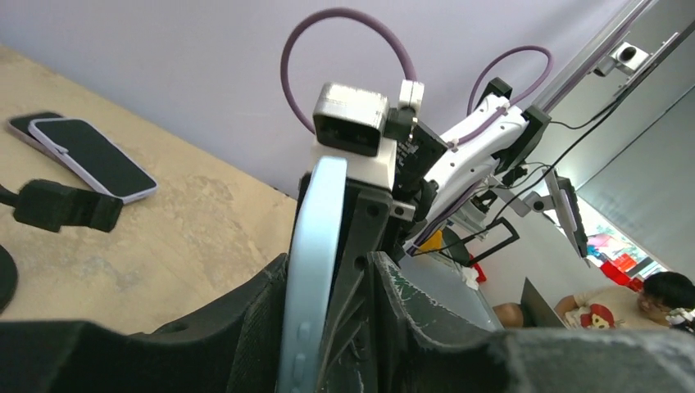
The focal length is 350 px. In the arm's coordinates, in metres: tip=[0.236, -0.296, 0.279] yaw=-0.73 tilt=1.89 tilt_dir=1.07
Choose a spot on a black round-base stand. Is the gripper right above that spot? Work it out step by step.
Black round-base stand: pixel (8, 268)
Spot straight below the gripper: below the image
Offset right in the image ≈ -0.185 m
Offset up in the image ≈ 0.127 m
Image right, in the arm's axes = (cos(yaw), sin(yaw)) = (cos(-0.73), sin(-0.73)) = (0.745, -0.667)
Image up, in the arm's axes = (-sin(yaw), cos(yaw)) = (0.667, 0.745)
Move = offset right × image right + offset up × image up = -0.185 × (0.745, -0.667) + 0.127 × (0.667, 0.745) = (-0.053, 0.218) m
Goal = tip + move = (0.236, -0.296) + (-0.053, 0.218) = (0.183, -0.078) m
Length of the move = √((-0.053)² + 0.218²) = 0.224 m
Lined up (within 0.02 m)? 0.224 ≥ 0.02, so no
